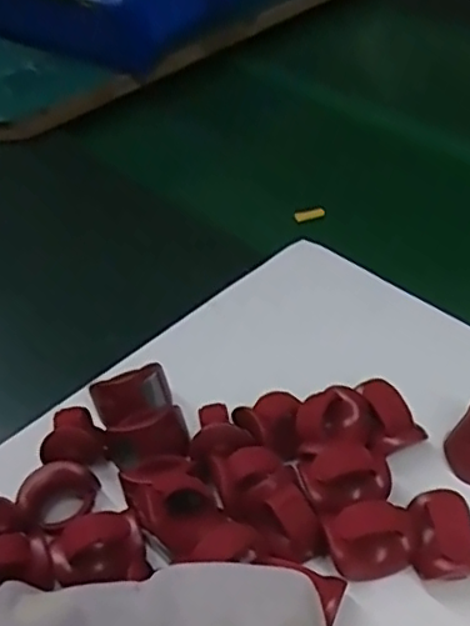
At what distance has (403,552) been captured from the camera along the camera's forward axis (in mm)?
293

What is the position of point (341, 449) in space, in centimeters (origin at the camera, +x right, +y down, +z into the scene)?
(5.0, 6.3, 31.9)

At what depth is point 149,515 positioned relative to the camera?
0.30m

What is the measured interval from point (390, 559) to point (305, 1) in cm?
61.1

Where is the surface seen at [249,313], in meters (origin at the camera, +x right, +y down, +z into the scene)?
(0.010, 0.001, 0.458)

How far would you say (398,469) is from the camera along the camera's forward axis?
329 millimetres

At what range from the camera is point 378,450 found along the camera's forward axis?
1.073 feet

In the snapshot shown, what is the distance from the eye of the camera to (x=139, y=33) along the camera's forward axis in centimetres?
63.8

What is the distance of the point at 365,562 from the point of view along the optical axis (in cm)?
28.9

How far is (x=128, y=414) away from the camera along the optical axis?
36.8 cm

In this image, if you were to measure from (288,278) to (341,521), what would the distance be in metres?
0.21

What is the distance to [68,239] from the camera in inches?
29.48

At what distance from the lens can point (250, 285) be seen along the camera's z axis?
1.487ft

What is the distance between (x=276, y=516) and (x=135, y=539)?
0.06 m

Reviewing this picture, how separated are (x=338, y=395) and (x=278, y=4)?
0.55m

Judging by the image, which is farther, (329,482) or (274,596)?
(329,482)

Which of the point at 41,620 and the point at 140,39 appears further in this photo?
the point at 140,39

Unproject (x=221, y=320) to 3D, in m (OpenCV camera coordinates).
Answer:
(-0.008, 0.006, 0.448)

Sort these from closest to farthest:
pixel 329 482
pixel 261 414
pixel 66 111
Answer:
pixel 329 482
pixel 261 414
pixel 66 111

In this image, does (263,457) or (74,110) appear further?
(74,110)

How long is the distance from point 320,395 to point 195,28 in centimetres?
46.4

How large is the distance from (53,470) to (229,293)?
168mm

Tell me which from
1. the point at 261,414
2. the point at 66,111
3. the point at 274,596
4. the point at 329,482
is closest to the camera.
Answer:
the point at 274,596
